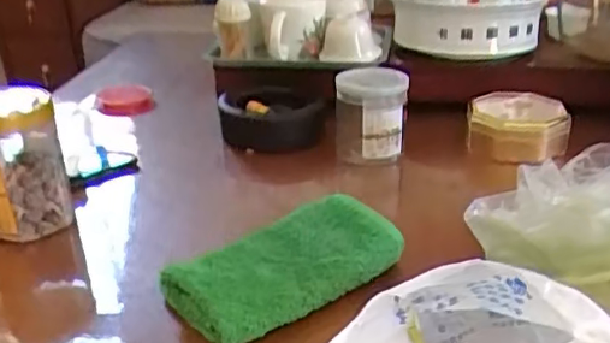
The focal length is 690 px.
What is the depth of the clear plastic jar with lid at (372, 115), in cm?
85.1
